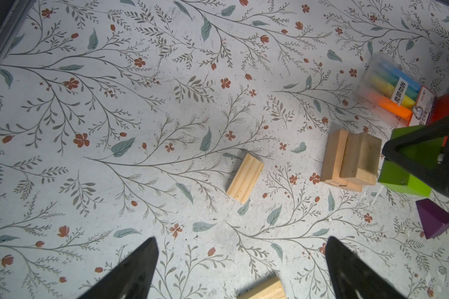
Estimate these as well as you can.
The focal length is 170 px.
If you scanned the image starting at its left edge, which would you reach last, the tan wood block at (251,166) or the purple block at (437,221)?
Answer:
the purple block
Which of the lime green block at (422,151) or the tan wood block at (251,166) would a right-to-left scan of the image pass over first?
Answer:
the lime green block
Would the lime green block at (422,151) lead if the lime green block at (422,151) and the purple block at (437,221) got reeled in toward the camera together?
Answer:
yes
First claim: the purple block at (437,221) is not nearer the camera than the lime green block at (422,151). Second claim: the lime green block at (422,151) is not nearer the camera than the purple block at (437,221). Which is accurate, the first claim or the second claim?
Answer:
the first claim
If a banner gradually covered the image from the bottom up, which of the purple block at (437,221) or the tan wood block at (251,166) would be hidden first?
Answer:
the purple block
